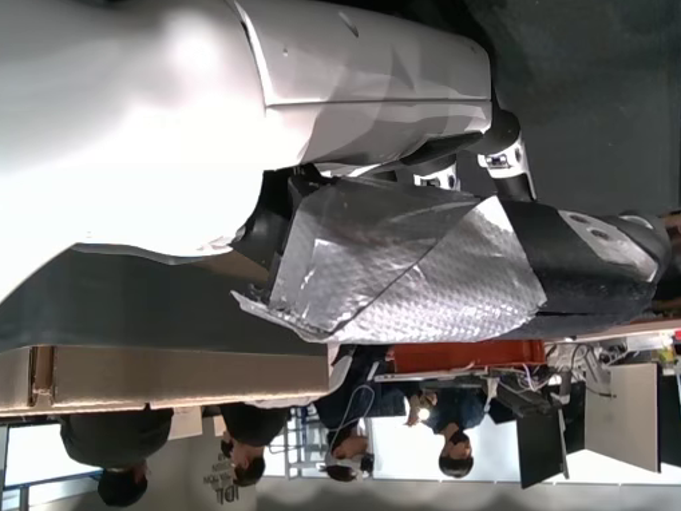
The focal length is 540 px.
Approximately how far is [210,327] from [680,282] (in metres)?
2.252

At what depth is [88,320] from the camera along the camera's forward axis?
8.20 inches

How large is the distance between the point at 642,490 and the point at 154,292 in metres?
3.811

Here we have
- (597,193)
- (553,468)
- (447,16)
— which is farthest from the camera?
(553,468)

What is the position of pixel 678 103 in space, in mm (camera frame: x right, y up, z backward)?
(120, 54, -187)

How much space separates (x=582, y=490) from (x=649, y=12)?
3.797 meters

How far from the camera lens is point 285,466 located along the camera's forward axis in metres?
3.811

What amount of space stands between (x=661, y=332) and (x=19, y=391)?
1719mm

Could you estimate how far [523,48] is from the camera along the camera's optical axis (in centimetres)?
15.5

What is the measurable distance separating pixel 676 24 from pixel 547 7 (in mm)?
39

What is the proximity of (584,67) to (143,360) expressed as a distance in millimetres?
200

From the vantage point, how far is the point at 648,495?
3.159 metres

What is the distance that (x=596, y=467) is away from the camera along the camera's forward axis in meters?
3.389

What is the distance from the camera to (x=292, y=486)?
389.4 cm

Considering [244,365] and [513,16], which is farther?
[244,365]

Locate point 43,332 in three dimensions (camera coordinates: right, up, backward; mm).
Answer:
(-109, -28, -196)

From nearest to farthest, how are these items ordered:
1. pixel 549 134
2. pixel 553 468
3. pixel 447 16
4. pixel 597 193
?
pixel 447 16 → pixel 549 134 → pixel 597 193 → pixel 553 468

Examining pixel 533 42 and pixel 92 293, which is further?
pixel 92 293

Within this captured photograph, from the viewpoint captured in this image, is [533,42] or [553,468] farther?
[553,468]

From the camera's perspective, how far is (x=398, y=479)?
3.632 metres

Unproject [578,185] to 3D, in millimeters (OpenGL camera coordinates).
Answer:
(117, 35, -260)

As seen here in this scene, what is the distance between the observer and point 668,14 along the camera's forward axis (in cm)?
14.1

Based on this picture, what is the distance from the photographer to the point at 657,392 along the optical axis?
4.658ft
